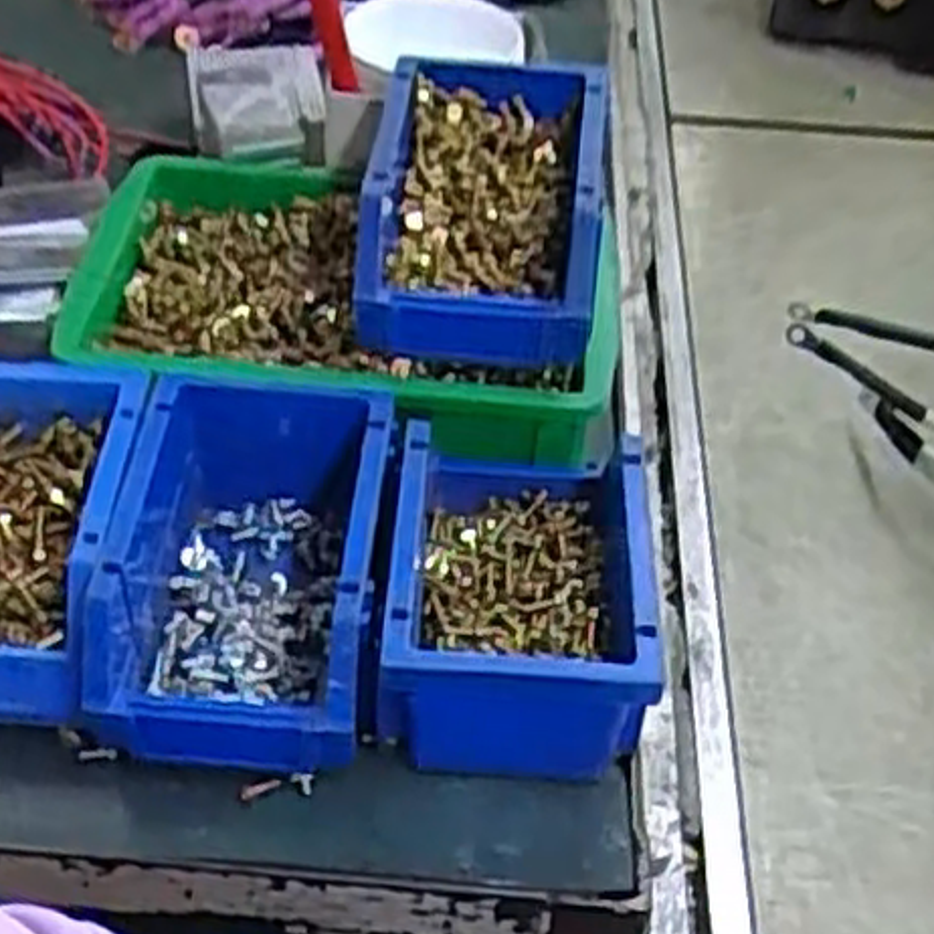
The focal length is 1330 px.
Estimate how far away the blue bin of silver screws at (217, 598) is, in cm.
54.9
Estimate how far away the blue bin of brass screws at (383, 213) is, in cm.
62.0
